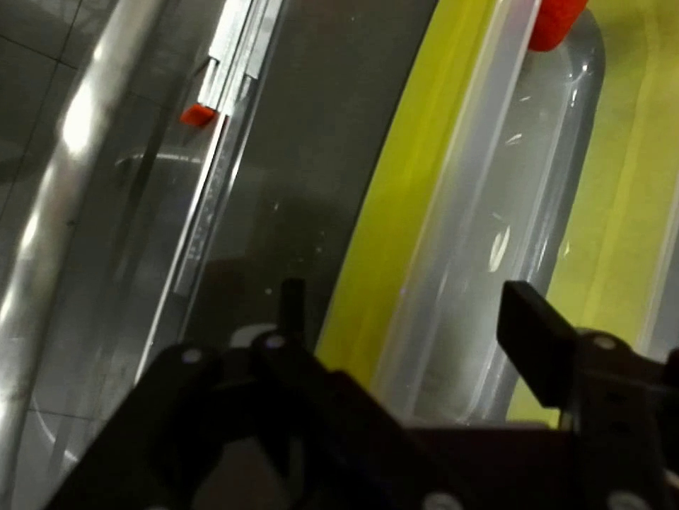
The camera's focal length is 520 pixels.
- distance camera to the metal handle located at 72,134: 22.3 cm
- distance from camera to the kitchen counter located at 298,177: 19.3 cm
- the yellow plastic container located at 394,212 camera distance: 17.0 cm
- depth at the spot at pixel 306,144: 19.4 cm
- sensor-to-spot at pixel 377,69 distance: 20.9 cm
